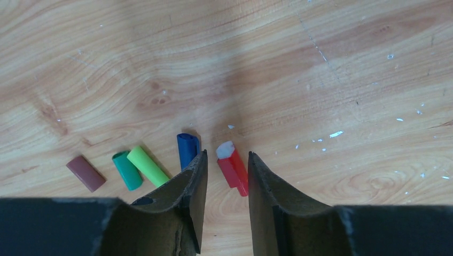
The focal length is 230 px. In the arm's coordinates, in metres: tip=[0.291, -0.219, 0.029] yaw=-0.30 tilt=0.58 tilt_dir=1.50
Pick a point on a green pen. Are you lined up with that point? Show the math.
Green pen: at (137, 157)
Where the gripper would land: (229, 152)
Offset right in the image ~ -0.068 m
Offset up in the image ~ -0.008 m
Image right, in the arm's axes = (cos(yaw), sin(yaw)) = (cos(-0.30), sin(-0.30)) = (0.955, -0.296)
Image up, in the arm's axes = (-sin(yaw), cos(yaw)) = (0.296, 0.955)
Move = offset right * image right + offset up * image up = -0.068 * (0.955, -0.296) + (-0.008) * (0.296, 0.955) = (-0.067, 0.012) m
New position = tip + move = (0.291, -0.219) + (-0.067, 0.012) = (0.224, -0.207) m
Distance to move = sqrt((-0.067)**2 + 0.012**2) = 0.068 m
Lined up (within 0.02 m)? 0.068 >= 0.02, so no
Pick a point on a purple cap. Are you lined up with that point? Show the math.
Purple cap: at (79, 165)
Where the gripper would land: (229, 152)
Offset right in the image ~ -0.122 m
Offset up in the image ~ -0.022 m
Image right, in the arm's axes = (cos(yaw), sin(yaw)) = (cos(-0.30), sin(-0.30)) = (0.955, -0.296)
Image up, in the arm's axes = (-sin(yaw), cos(yaw)) = (0.296, 0.955)
Move = offset right * image right + offset up * image up = -0.122 * (0.955, -0.296) + (-0.022) * (0.296, 0.955) = (-0.123, 0.015) m
New position = tip + move = (0.291, -0.219) + (-0.123, 0.015) = (0.168, -0.204) m
Distance to move = sqrt((-0.123)**2 + 0.015**2) = 0.124 m
Lined up (within 0.02 m)? 0.124 >= 0.02, so no
